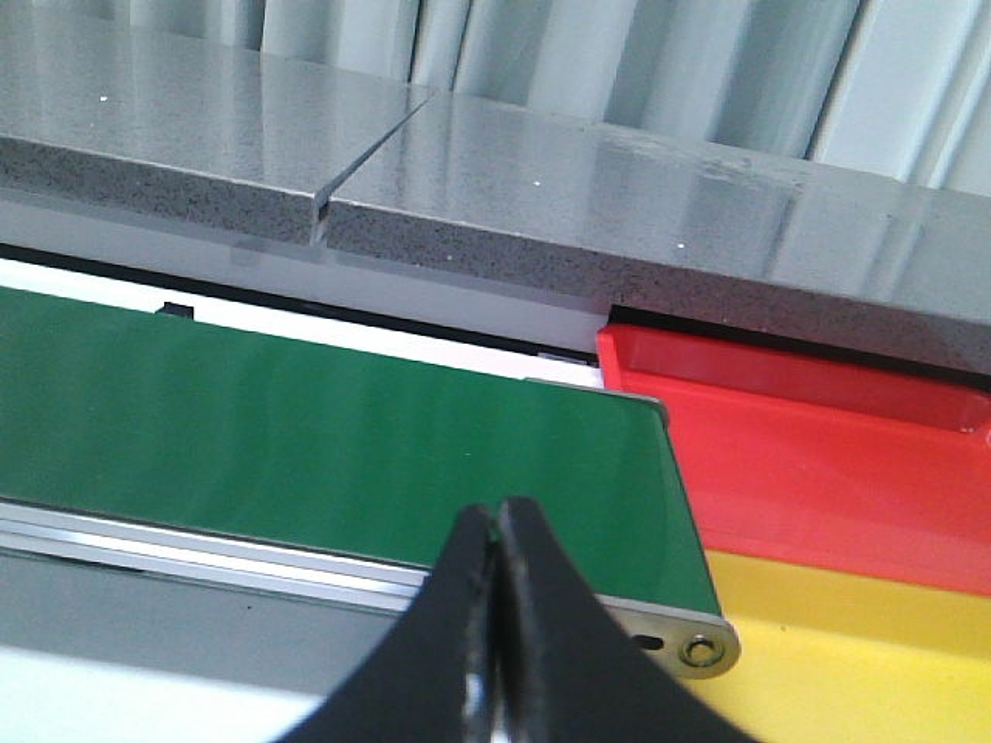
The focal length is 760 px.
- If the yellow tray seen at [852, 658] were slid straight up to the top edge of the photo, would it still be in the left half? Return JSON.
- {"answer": "no"}
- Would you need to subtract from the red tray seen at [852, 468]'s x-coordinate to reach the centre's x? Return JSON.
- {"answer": "yes"}
